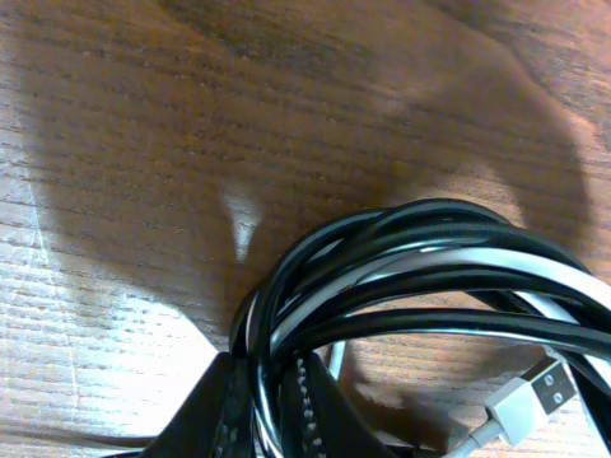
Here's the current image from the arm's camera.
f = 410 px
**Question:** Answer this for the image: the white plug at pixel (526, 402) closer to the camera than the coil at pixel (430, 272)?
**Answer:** No

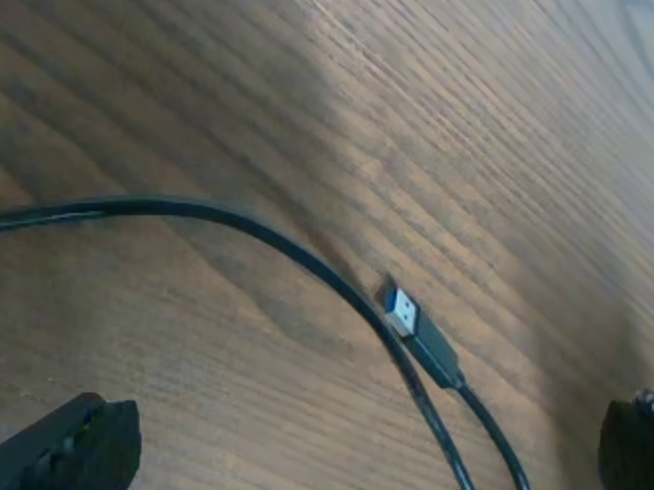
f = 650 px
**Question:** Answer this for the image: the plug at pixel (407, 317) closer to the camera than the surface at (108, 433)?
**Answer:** No

